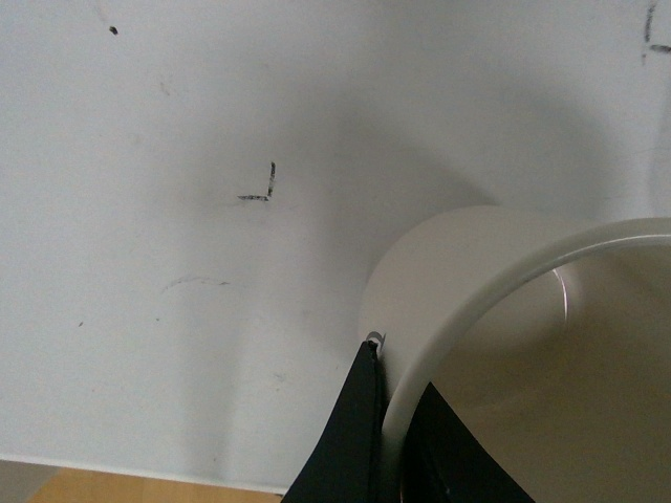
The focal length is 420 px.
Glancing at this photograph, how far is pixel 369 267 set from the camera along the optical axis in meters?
0.171

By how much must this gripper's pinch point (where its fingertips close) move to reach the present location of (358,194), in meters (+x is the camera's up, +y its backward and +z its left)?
(0.047, -0.066, 0.000)

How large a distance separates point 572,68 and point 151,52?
0.544 feet

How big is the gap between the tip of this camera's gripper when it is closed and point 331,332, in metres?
0.072

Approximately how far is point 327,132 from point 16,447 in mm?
184

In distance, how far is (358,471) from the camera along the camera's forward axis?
6.1cm

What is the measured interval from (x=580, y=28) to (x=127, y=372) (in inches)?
9.01

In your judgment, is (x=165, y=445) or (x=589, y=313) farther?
(x=165, y=445)

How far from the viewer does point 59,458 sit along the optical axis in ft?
0.575

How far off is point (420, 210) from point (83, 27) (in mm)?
150

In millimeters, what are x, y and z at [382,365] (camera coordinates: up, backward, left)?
(-23, -87, -10)

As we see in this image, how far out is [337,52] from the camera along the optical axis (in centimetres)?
16.3

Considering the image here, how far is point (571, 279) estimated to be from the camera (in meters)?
0.156

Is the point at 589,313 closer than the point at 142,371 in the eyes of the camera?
Yes

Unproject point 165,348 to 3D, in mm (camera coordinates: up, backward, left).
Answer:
(-38, -172, 70)

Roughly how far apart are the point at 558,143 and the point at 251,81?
125mm

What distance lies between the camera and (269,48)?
16.3 centimetres

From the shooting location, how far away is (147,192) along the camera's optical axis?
0.167 m

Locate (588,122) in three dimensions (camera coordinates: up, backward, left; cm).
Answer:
(5.4, -16.6, -10.1)

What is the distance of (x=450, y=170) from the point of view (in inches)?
6.59

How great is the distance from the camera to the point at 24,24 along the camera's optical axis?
16.0 centimetres

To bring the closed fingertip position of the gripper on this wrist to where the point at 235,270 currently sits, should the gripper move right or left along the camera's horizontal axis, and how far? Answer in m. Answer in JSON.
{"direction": "left", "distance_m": 0.049}

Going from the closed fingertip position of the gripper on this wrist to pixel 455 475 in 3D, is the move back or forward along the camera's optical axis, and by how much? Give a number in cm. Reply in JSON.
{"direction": "back", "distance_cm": 4.0}

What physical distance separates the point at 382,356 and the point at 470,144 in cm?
11.0
